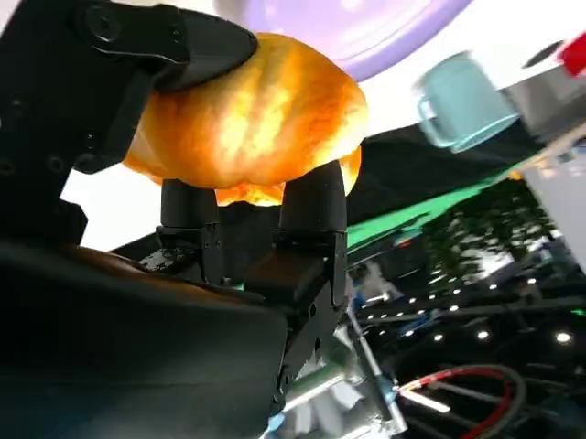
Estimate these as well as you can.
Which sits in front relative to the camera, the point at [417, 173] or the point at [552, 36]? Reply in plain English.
It looks like the point at [552, 36] is nearer.
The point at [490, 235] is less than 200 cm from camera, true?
nope
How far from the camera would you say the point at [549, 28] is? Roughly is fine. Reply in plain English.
The depth is 47 cm.
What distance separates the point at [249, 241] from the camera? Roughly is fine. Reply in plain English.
That's 83 cm.
